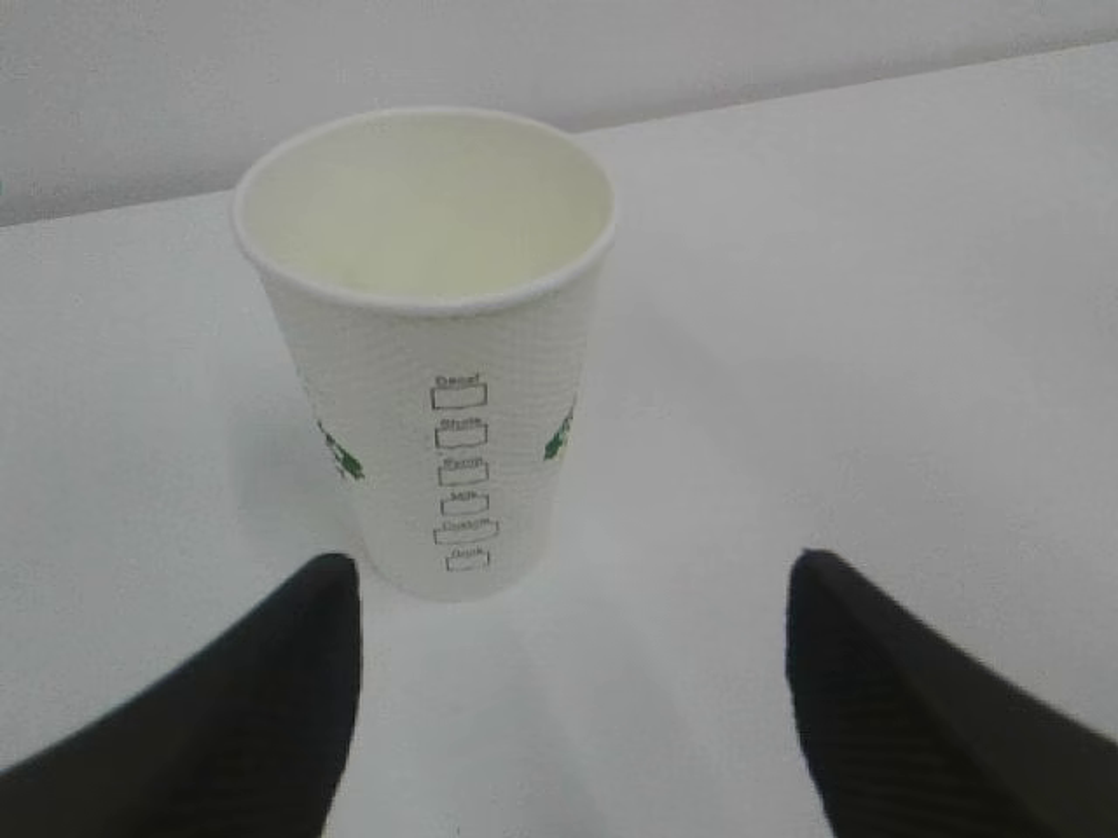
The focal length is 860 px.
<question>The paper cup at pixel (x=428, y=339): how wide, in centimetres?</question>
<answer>Approx. 7.4 centimetres</answer>
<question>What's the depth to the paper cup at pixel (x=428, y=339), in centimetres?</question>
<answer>Approx. 17.1 centimetres</answer>
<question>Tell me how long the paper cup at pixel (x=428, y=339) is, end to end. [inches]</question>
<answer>Approx. 4.7 inches</answer>
